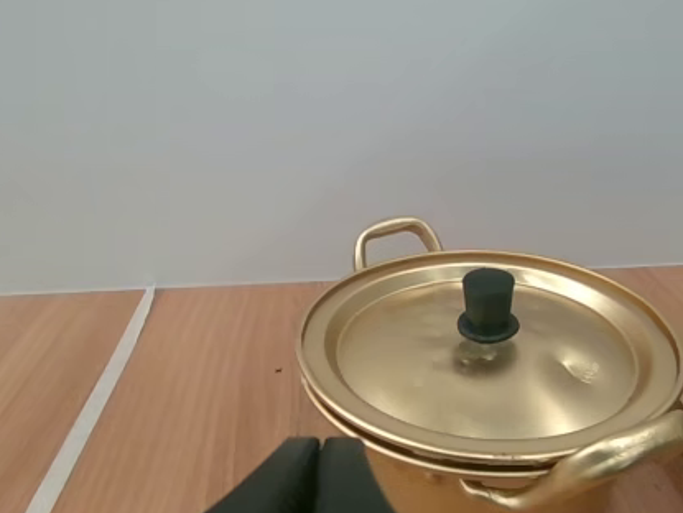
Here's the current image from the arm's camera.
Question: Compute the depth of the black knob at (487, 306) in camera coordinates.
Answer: 271 mm

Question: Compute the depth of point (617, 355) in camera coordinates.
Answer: 271 mm

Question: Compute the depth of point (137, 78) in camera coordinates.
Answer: 435 mm

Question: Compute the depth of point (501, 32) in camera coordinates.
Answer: 417 mm

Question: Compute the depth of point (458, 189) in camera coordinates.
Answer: 468 mm

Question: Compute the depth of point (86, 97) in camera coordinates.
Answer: 442 mm

